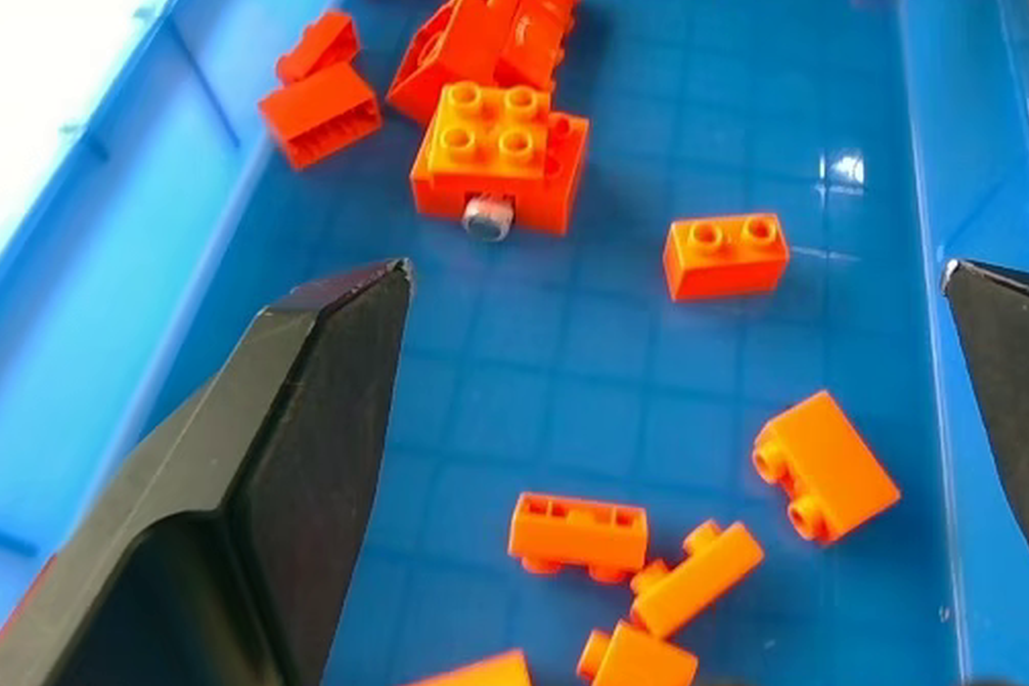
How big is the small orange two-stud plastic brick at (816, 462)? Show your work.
Actual span: about 3.0 cm
Endpoints: (783, 411), (857, 525)
Apparent span = sqrt((857 - 783)^2 + (525 - 411)^2) = 136 px
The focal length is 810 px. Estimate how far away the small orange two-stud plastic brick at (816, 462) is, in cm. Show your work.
Distance = focal length * actual span / apparent span = 810 * 3.0 / 136 = 17.9 cm
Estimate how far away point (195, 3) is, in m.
0.202
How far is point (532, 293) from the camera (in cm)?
22.4
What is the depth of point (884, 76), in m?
0.279
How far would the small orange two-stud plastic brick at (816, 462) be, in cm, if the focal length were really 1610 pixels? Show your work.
Distance = focal length * actual span / apparent span = 1610 * 3.0 / 136 = 35.5 cm
